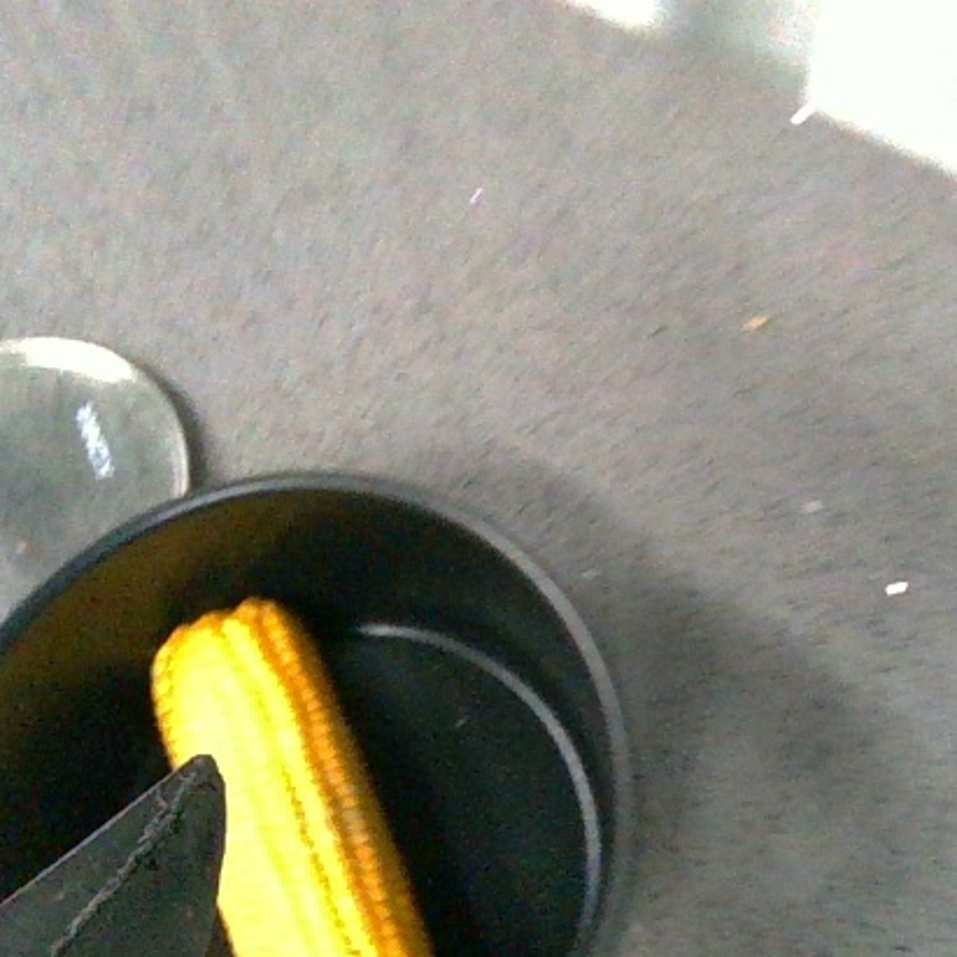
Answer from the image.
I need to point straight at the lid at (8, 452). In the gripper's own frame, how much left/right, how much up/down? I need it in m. 0.213 to the left, 0.071 down
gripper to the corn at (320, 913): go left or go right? left
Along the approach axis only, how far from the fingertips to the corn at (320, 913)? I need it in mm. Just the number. 81
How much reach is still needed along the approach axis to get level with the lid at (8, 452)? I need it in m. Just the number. 0.259
